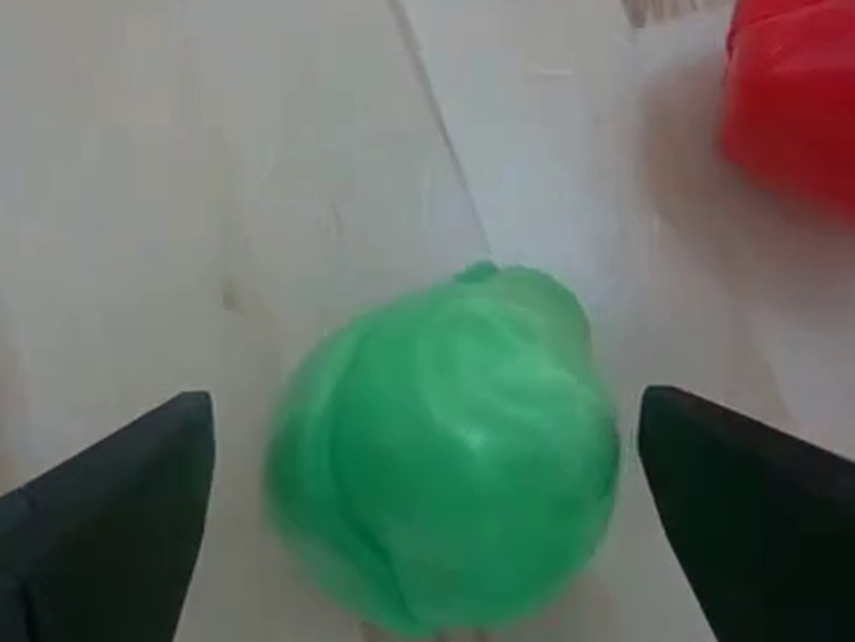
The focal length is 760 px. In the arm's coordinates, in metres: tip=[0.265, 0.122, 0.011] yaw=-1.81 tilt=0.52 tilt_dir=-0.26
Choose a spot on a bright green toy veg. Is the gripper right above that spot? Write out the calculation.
Bright green toy veg: pixel (443, 441)
Where the gripper would land: (429, 416)
Offset right in the picture ≈ 0.001 m
Offset up in the picture ≈ -0.003 m
Picture right, in the arm's axes = (cos(yaw), sin(yaw)) = (cos(-1.81), sin(-1.81)) = (-0.237, -0.972)
Picture up, in the arm's axes = (-sin(yaw), cos(yaw)) = (0.972, -0.237)
Move = offset right × picture right + offset up × picture up = 0.001 × (-0.237, -0.972) + (-0.003) × (0.972, -0.237) = (-0.003, 0.000) m
Goal = tip + move = (0.265, 0.122) + (-0.003, 0.000) = (0.262, 0.122) m
Distance to move = √((-0.003)² + 0.000²) = 0.003 m
Lined up (within 0.02 m)? 0.003 < 0.02, so yes
